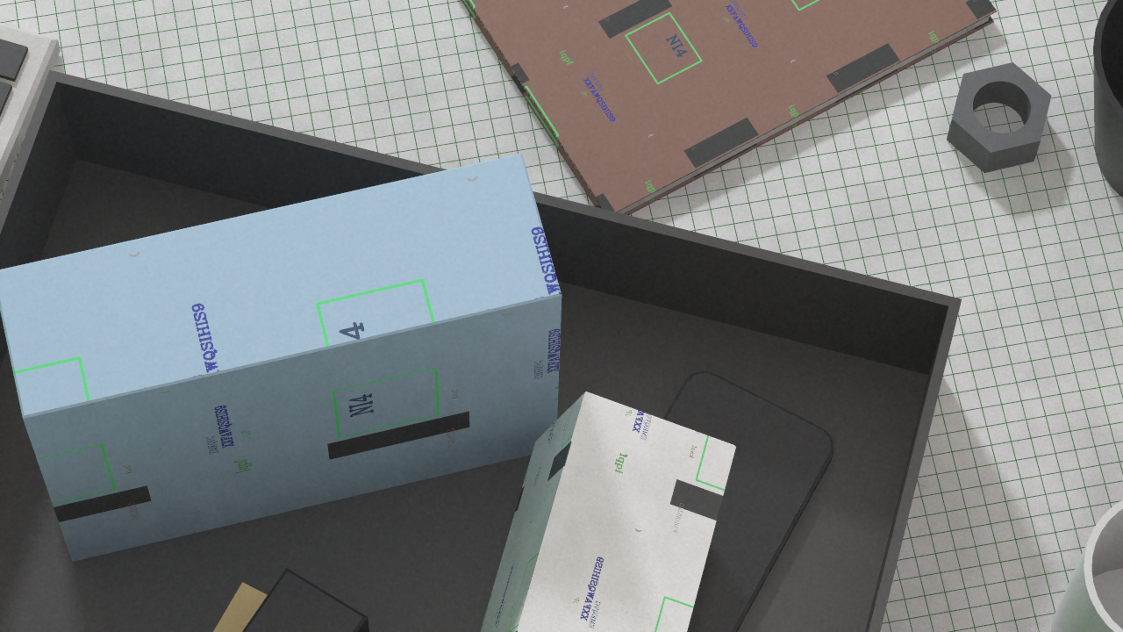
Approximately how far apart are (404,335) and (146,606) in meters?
0.20

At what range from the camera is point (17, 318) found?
1.28 m

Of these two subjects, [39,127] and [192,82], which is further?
[192,82]

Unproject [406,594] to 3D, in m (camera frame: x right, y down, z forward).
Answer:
(-0.062, 0.112, 1.406)

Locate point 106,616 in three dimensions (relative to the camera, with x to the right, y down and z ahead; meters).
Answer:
(-0.183, 0.121, 1.401)

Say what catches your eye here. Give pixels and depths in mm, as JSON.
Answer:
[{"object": "nut", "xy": [1010, 94], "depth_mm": 1491}]

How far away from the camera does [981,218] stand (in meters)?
1.48

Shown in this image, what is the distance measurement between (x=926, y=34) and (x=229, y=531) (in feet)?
1.21

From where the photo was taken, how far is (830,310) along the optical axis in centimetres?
141.5

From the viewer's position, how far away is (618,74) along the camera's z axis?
149.2 cm

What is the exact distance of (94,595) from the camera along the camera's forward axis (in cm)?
140.4

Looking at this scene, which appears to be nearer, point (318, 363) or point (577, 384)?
point (318, 363)

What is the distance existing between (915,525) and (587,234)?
0.588ft

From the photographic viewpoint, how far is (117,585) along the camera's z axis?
1406 mm

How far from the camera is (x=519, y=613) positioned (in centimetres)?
131.1

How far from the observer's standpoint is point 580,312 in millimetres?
1456

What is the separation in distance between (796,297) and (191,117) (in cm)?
25.5
